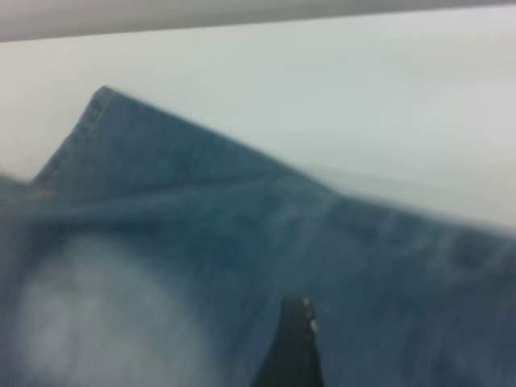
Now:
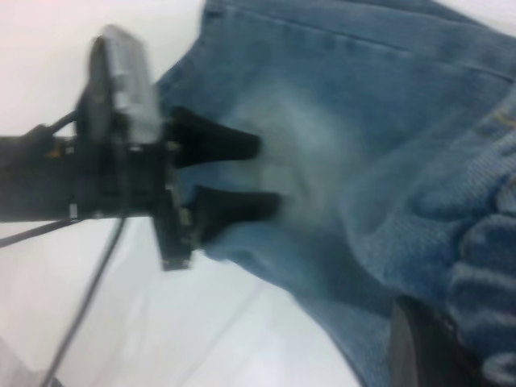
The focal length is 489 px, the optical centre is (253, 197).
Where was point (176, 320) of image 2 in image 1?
out of view
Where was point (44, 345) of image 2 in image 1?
out of view
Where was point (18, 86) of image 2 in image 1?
out of view
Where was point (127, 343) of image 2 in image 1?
out of view
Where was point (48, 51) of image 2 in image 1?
out of view
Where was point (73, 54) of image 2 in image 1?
out of view
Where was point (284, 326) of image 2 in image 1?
out of view
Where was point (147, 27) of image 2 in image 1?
out of view
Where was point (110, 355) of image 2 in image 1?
out of view
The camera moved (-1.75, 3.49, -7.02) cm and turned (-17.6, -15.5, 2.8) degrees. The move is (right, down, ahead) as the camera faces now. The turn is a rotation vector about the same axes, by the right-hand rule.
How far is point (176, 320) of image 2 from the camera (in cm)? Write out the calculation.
Match in image 1: out of view, so can't triangulate
Depth by eye ≈ 45.8 cm
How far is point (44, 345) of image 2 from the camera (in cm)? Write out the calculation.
Match in image 1: out of view, so can't triangulate
Depth by eye ≈ 61.8 cm
